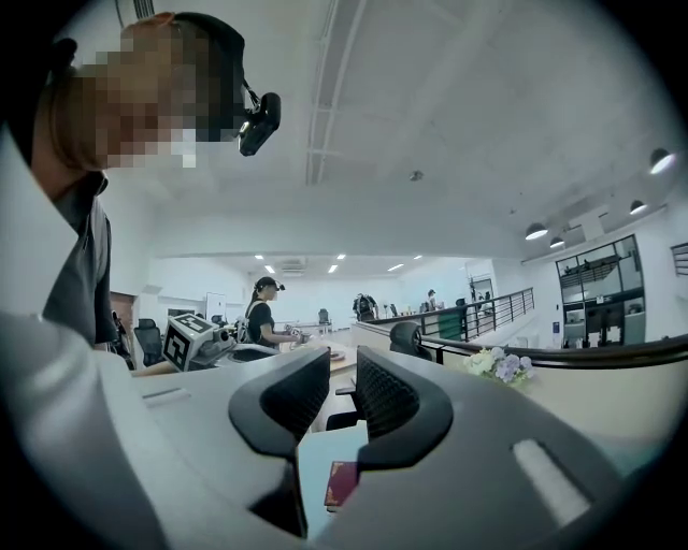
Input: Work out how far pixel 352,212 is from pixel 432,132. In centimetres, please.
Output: 178.3 cm
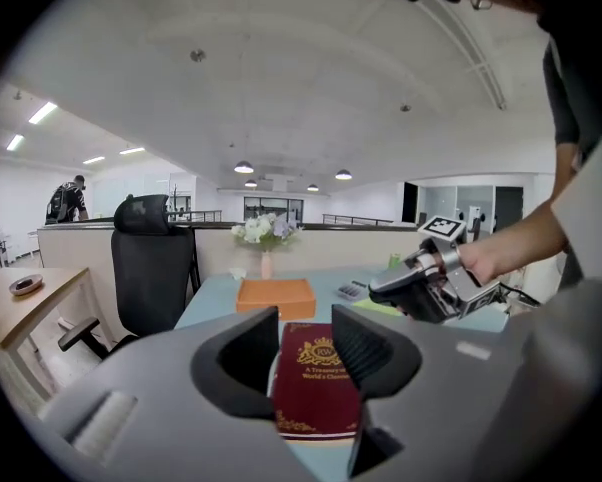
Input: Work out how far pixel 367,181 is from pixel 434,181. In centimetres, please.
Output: 233.9 cm
